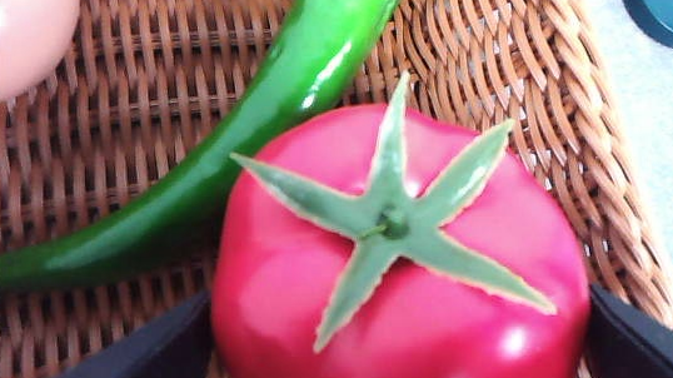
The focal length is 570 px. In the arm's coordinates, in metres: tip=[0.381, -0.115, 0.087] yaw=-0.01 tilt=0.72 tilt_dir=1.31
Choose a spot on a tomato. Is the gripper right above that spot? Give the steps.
Tomato: at (398, 293)
Going straight down, the gripper lands at: (405, 303)
Gap right in the image ≈ -0.007 m
Gap up in the image ≈ -0.001 m
Image right, in the arm's axes = (cos(yaw), sin(yaw)) = (cos(-0.01), sin(-0.01)) = (1.000, -0.010)
Image up, in the arm's axes = (-sin(yaw), cos(yaw)) = (0.010, 1.000)
Move = gap right · image right + gap up · image up = -0.007 · (1.000, -0.010) + (-0.001) · (0.010, 1.000) = (-0.007, -0.001) m
Goal = tip + move = (0.381, -0.115) + (-0.007, -0.001) = (0.374, -0.116) m
Length of the move = √((-0.007)² + (-0.001)²) = 0.007 m
Lined up (within 0.02 m)? 0.007 < 0.02, so yes
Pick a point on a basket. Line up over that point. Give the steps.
Basket: at (529, 30)
Going straight down, the gripper lands at: (405, 303)
Gap right in the image ≈ 0.035 m
Gap up in the image ≈ 0.073 m
Image right, in the arm's axes = (cos(yaw), sin(yaw)) = (cos(-0.01), sin(-0.01)) = (1.000, -0.010)
Image up, in the arm's axes = (-sin(yaw), cos(yaw)) = (0.010, 1.000)
Move = gap right · image right + gap up · image up = 0.035 · (1.000, -0.010) + 0.073 · (0.010, 1.000) = (0.036, 0.073) m
Goal = tip + move = (0.381, -0.115) + (0.036, 0.073) = (0.417, -0.042) m
Length of the move = √(0.036² + 0.073²) = 0.081 m
Lined up to begin with (within 0.02 m)? 0.081 ≥ 0.02, so no
